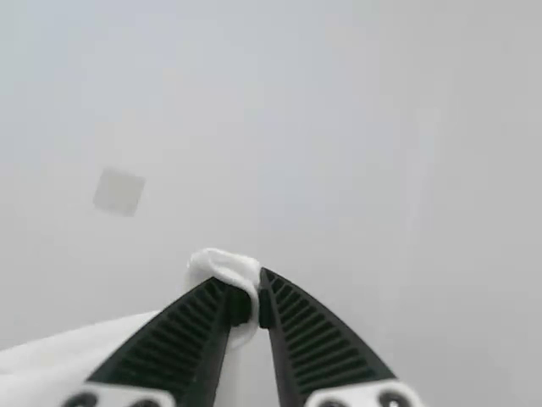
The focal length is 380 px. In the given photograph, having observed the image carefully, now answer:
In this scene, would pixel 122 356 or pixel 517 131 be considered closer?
pixel 122 356

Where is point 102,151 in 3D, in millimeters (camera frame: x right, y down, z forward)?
(-200, -59, 469)

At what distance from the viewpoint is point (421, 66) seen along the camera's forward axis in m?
0.553

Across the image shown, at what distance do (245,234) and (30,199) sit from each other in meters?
0.258

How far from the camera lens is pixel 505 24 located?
541mm

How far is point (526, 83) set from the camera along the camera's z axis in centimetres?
51.3

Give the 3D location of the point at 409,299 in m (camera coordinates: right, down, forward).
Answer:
(0.192, 0.135, 0.521)

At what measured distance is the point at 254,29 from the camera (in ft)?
1.694

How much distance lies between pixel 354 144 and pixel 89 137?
341 mm

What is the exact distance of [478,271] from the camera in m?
0.492

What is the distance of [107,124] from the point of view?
0.473 meters

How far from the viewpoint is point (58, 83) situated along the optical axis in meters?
0.469

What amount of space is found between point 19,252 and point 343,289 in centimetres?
40.5

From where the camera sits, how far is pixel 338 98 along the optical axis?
529 millimetres

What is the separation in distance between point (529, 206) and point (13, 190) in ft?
2.058

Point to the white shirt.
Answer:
(222,270)
